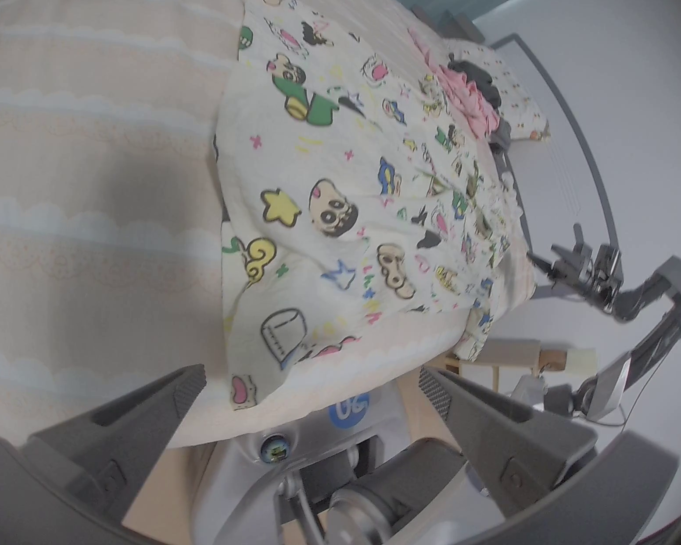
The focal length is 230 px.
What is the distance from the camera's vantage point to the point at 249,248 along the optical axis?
122 millimetres

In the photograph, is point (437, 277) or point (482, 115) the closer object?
point (437, 277)

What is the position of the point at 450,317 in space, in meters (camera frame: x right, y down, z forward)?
(0.147, 0.060, 0.290)

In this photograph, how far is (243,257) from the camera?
121 mm

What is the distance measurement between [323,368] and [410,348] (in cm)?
11.3

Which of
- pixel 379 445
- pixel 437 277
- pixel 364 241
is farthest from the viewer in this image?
pixel 379 445

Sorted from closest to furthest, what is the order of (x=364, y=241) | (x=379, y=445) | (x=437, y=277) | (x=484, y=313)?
(x=364, y=241) → (x=437, y=277) → (x=484, y=313) → (x=379, y=445)

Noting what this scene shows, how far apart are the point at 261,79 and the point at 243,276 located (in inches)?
4.38

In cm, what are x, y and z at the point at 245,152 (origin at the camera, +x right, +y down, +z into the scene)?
(-4.8, -6.2, 10.1)

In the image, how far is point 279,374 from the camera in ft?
0.339

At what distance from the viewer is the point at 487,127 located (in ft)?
1.963

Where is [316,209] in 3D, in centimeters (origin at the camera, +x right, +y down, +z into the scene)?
(-1.6, -4.2, 14.8)

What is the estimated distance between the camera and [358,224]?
0.536 feet

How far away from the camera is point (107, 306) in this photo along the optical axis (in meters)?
0.076

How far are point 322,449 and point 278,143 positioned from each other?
45.8cm

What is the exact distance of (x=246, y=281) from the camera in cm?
12.2

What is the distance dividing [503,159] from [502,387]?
40.50 inches

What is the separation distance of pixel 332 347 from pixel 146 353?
11.1 centimetres

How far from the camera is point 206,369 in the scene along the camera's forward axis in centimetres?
10.6

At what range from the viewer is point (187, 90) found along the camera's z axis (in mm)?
105

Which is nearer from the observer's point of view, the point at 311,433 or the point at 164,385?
the point at 164,385

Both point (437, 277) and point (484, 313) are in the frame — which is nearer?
point (437, 277)

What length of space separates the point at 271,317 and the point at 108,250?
0.300ft
